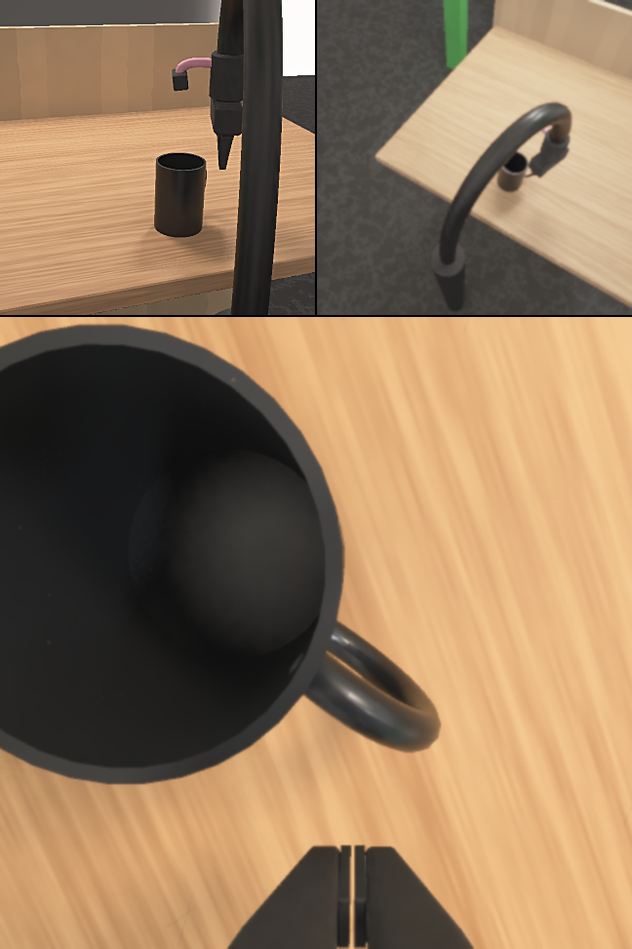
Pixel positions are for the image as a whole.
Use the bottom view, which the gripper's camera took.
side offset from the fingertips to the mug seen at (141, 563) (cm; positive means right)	-7.2
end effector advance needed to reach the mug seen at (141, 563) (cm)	7.9
